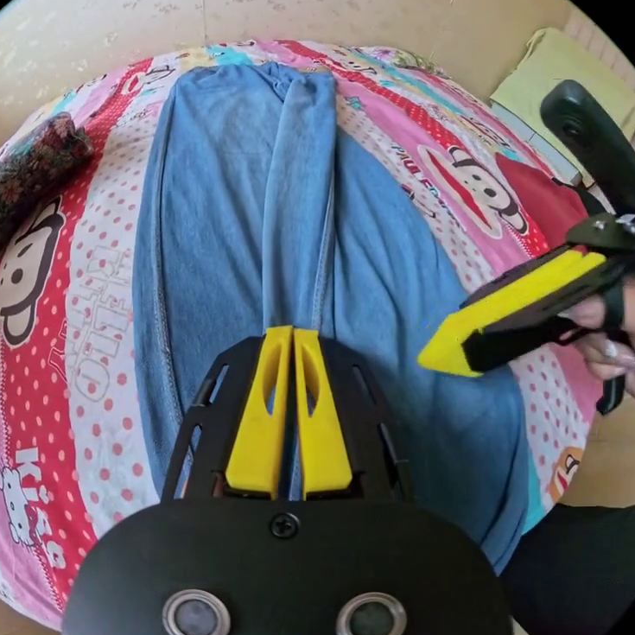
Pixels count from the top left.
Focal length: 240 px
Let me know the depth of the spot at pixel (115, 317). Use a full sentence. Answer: The distance from the camera to the spot at pixel (115, 317) is 5.2 inches.
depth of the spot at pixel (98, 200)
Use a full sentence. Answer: The camera's distance to the spot at pixel (98, 200) comes out to 6.4 inches.
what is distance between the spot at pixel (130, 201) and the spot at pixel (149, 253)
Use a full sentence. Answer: A string stretched from the spot at pixel (130, 201) to the spot at pixel (149, 253) would measure 3.3 inches.
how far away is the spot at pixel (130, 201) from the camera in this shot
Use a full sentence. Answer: The scene depth at the spot at pixel (130, 201) is 6.7 inches.
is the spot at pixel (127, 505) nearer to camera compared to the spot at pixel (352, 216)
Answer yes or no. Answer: yes
